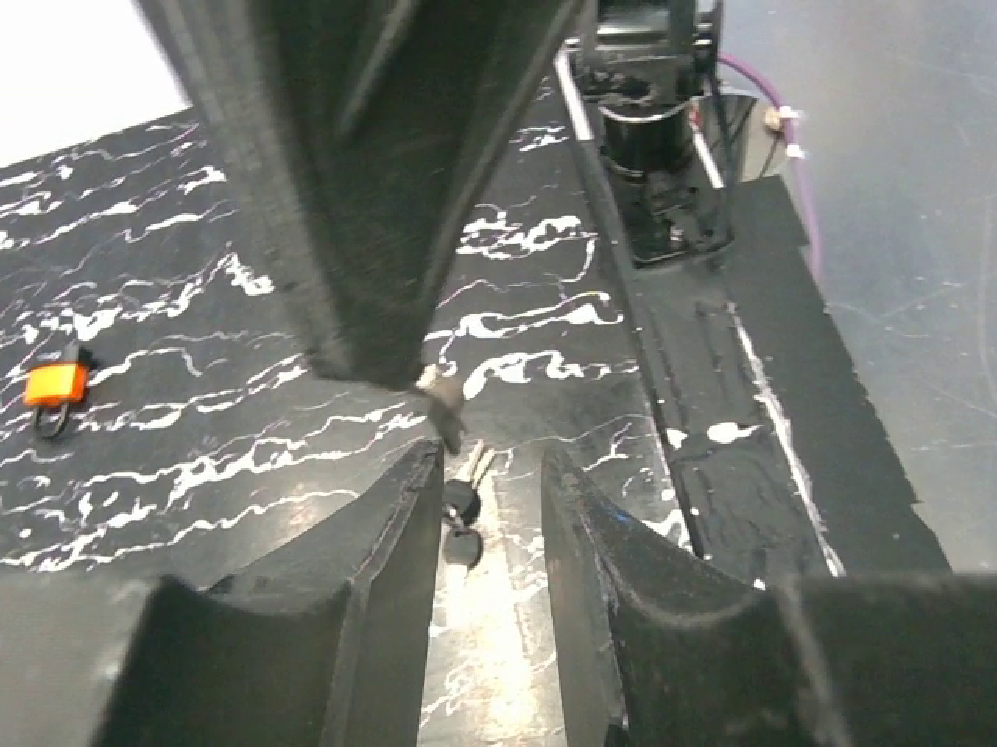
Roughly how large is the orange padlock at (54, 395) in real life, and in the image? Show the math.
Actual span ≈ 6.6 cm
Opposite edges: (46, 438), (62, 354)
Apparent span = sqrt((62 - 46)^2 + (438 - 354)^2) = 86 px
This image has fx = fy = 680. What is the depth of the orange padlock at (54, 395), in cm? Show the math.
Distance from the camera = focal length * actual span / apparent span = 680 * 6.6 / 86 = 52.2 cm
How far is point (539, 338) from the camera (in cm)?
45.8
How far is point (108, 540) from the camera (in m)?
0.457
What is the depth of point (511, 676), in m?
0.365
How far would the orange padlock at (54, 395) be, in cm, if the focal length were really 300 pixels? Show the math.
Distance from the camera = focal length * actual span / apparent span = 300 * 6.6 / 86 = 23.0 cm
